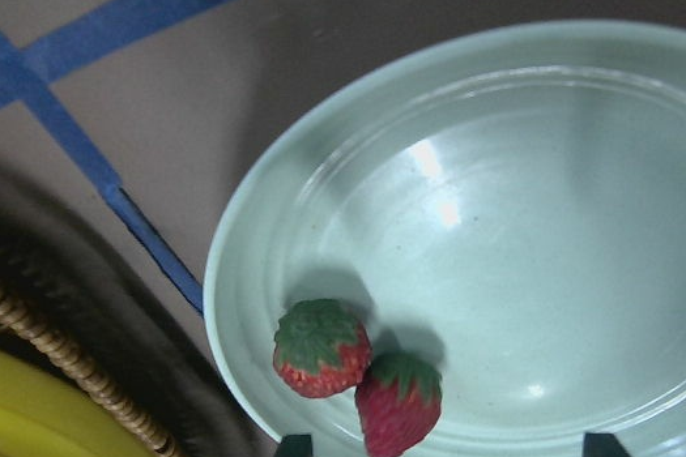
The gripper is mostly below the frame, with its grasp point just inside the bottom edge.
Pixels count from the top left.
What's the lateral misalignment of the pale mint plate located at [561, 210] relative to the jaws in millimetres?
right 32 mm
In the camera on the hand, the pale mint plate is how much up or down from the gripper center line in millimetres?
up 62 mm
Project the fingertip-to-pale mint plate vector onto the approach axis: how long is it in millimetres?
28 mm
